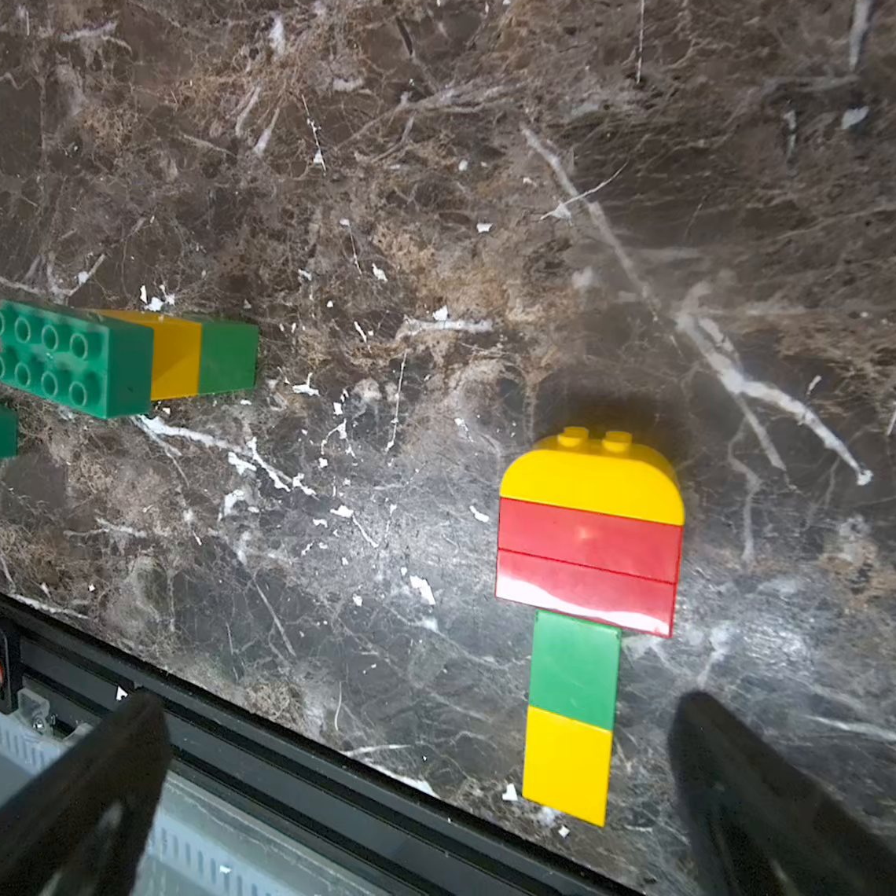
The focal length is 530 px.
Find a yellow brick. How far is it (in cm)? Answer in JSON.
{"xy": [565, 780], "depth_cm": 20.6}
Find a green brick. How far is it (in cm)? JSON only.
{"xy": [78, 357], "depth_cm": 19.1}
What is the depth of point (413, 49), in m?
0.227
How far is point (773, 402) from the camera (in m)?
0.190
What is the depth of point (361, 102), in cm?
23.9
